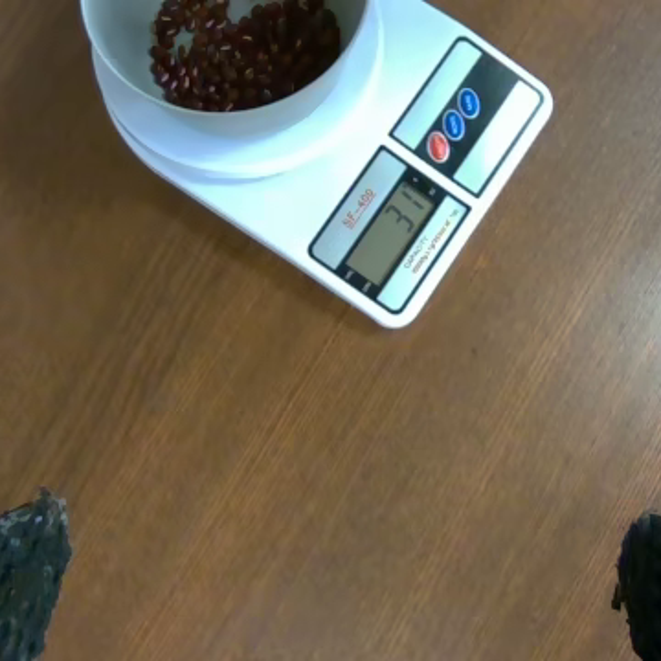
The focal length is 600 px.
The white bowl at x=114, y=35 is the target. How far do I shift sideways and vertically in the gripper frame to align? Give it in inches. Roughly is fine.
To center the white bowl at x=114, y=35 on the tool axis, the gripper moves 4 inches left and 3 inches up.
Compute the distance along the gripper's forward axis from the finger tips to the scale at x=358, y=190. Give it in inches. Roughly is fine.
The fingertips would come level with the scale at x=358, y=190 after a forward move of 9 inches.
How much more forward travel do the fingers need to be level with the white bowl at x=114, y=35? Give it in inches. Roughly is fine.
Counting only the direction the gripper points, the white bowl at x=114, y=35 is ahead of the jaw tips by 9 inches.
